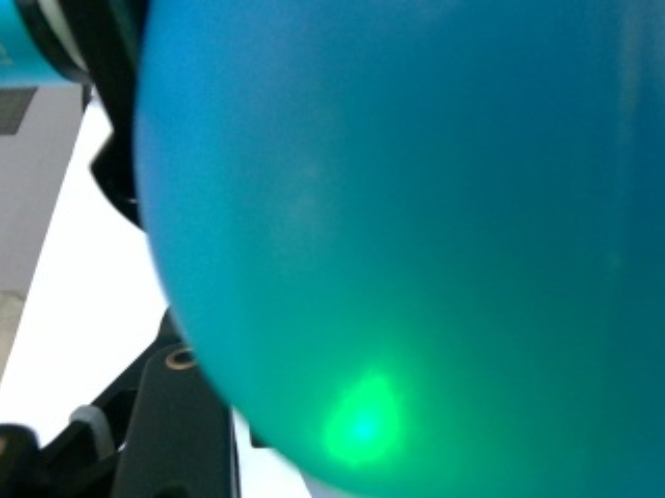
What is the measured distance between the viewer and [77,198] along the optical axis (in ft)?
0.929

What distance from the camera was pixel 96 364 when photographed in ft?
0.746

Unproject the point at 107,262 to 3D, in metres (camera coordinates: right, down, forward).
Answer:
(-0.125, 0.007, 0.258)

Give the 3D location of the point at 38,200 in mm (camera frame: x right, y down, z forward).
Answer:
(-618, -103, 984)

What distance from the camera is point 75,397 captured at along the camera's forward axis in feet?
0.720

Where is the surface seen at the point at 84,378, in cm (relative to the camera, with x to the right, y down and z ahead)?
(-11.9, 6.3, 22.4)

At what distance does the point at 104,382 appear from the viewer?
223 mm

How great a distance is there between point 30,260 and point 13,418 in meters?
0.824

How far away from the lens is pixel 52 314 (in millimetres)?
242

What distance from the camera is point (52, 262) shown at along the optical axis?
0.850 ft

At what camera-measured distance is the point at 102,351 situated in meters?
0.231

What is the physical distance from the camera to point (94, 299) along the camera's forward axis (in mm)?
246

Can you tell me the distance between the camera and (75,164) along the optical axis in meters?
0.296
